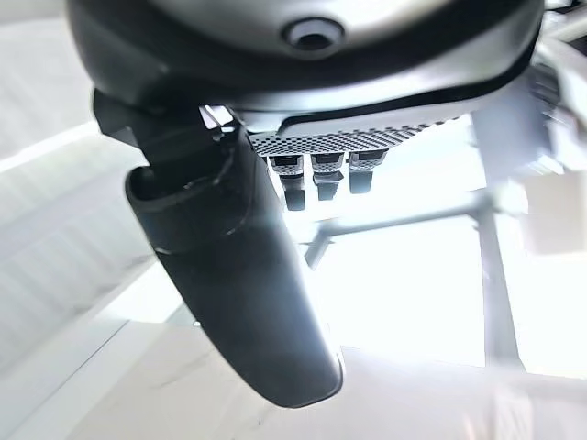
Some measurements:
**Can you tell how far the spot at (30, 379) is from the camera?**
152.5 centimeters.

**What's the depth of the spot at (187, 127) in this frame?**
5.7 centimeters.

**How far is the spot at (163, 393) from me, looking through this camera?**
125.4 centimeters.

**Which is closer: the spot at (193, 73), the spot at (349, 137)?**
The spot at (193, 73).

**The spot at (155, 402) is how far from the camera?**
122.7 centimeters.

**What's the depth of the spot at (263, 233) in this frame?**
6.8 centimeters.

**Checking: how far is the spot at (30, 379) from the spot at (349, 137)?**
223.3 centimeters.

